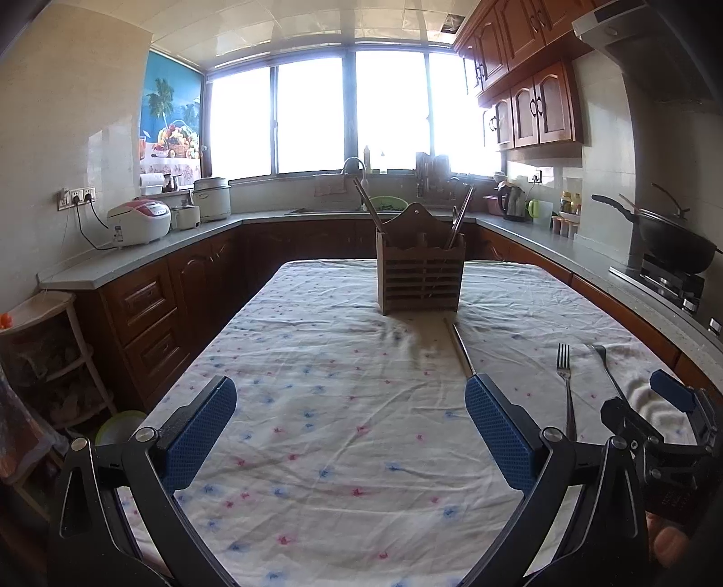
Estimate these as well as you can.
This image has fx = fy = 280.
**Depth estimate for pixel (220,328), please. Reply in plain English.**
Pixel (220,328) has a depth from the camera of 142.7cm.

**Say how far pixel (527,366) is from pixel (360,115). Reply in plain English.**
Measured point to point, pixel (527,366) and pixel (360,115) are 227.2cm apart.

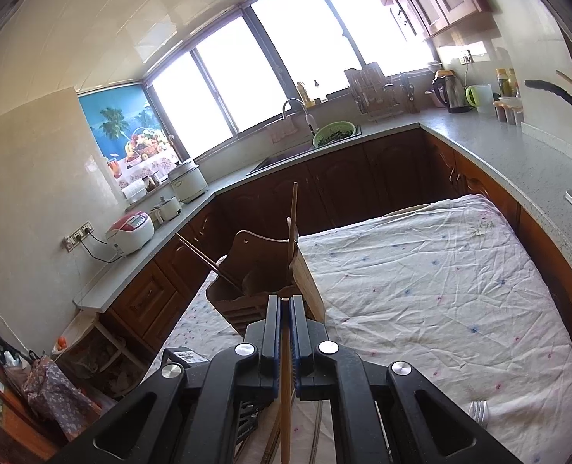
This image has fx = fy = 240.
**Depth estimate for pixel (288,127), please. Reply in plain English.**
Pixel (288,127) has a depth from the camera of 178.2cm.

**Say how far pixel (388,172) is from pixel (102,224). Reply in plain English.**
Measured point to point, pixel (388,172) and pixel (102,224) are 188.5cm apart.

